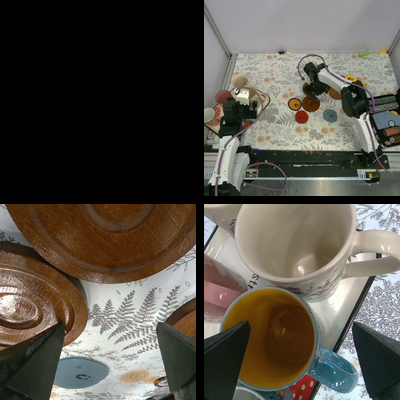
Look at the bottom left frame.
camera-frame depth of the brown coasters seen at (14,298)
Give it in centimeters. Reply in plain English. 12.7 centimeters, roughly.
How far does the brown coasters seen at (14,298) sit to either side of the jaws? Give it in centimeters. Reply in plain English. Approximately 6.9 centimeters left.
